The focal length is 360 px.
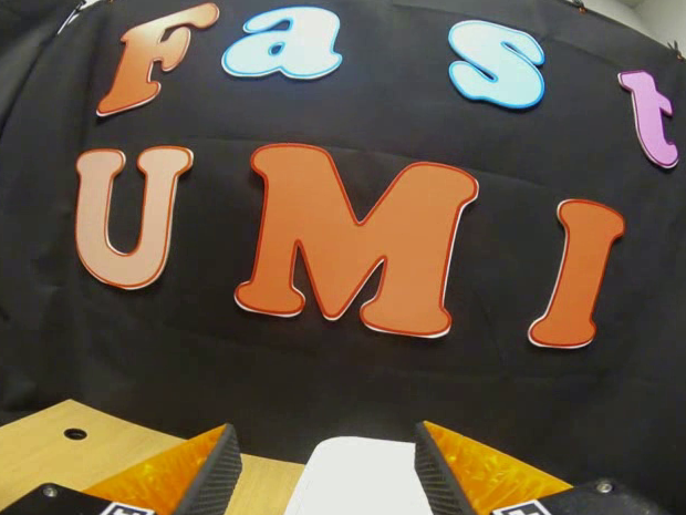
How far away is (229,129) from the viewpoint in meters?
0.532

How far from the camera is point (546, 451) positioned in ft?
1.647

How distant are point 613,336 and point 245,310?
0.649 m

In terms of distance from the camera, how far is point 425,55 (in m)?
0.495

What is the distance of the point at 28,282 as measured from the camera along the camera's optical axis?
57.0 cm

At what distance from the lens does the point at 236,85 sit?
1.730 ft

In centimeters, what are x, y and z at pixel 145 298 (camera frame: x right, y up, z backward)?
(-35.1, -7.9, -55.7)

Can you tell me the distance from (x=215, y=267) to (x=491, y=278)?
1.416ft

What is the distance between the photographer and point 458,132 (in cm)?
49.9

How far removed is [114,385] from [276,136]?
2.088ft

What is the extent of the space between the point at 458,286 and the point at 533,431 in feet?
1.166

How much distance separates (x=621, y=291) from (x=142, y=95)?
3.224ft

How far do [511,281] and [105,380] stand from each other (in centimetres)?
80.0

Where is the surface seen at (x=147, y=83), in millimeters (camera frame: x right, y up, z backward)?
(-378, 400, -544)

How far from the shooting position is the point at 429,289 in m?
0.505

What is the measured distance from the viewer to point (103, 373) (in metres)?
0.578

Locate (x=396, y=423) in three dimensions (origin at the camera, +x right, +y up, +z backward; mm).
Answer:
(95, -317, -535)

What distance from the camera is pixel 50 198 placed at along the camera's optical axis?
0.563 meters
